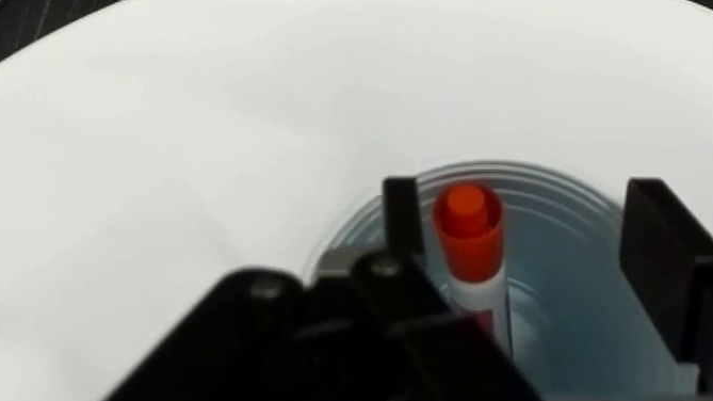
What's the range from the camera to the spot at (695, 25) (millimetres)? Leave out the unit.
305
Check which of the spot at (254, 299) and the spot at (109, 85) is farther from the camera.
spot at (109, 85)
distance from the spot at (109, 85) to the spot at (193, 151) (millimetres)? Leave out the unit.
50
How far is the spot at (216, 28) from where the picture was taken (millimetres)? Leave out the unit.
339
